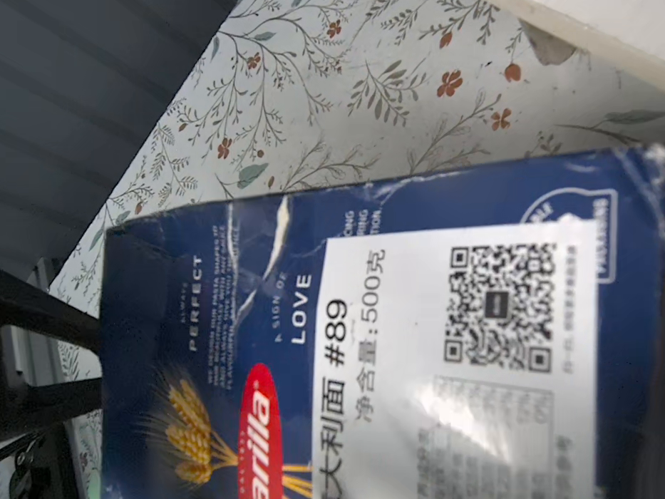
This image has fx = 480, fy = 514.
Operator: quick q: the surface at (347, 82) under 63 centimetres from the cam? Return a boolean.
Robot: True
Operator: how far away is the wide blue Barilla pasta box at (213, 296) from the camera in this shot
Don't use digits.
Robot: Fifteen centimetres
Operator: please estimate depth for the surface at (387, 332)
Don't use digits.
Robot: Ten centimetres
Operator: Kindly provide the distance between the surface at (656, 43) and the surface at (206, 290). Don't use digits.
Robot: Sixteen centimetres
